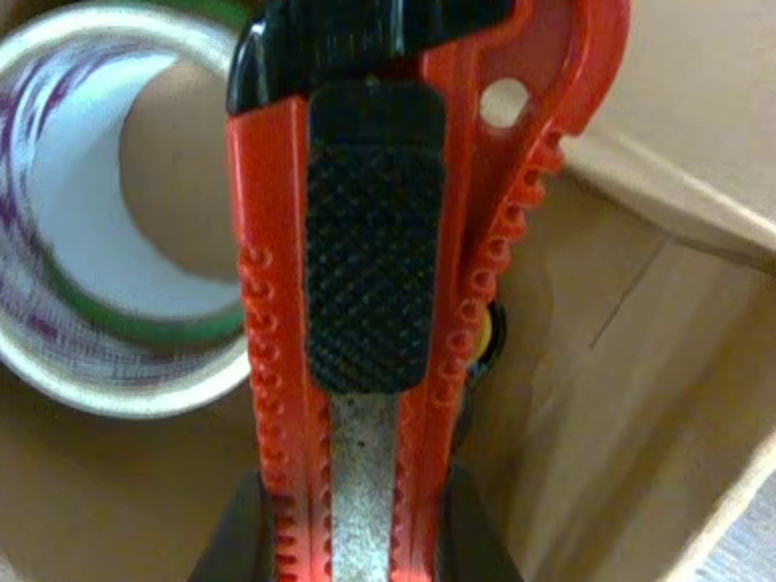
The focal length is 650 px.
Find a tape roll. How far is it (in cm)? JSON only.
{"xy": [59, 79], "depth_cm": 16.4}
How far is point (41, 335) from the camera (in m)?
0.161
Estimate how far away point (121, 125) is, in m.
0.219
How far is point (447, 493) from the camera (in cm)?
8.2
